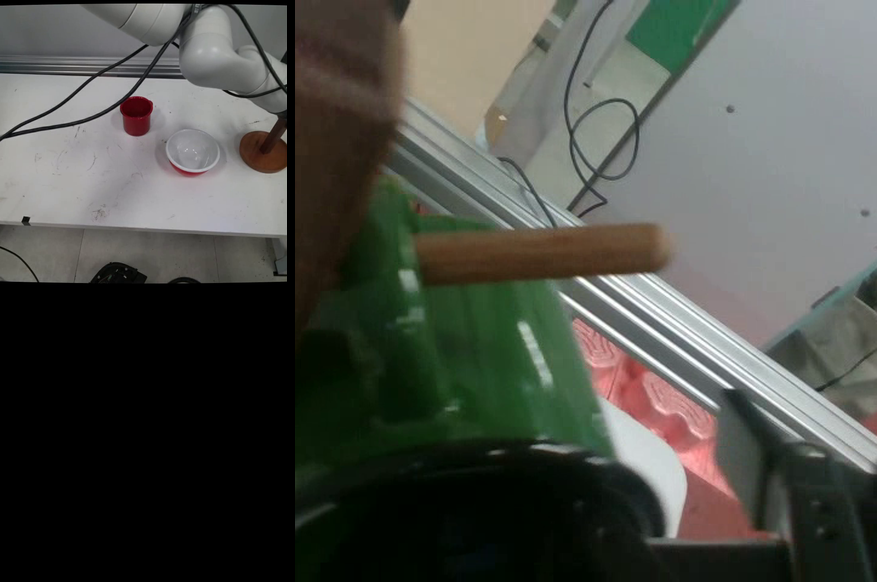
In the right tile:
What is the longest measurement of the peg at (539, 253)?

4.4 cm.

